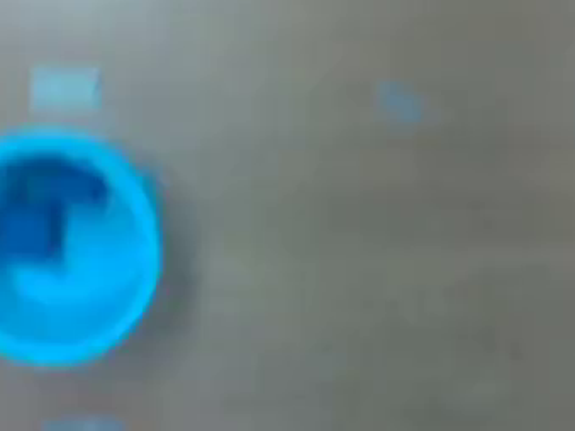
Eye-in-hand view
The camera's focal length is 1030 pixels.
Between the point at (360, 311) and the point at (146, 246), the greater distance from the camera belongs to the point at (360, 311).
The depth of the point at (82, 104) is 496 millimeters.
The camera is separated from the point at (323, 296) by 523 millimeters.
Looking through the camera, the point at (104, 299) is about 502 millimeters away.
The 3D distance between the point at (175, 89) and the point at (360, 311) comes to 144 millimeters.
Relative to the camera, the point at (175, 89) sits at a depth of 496 millimeters.
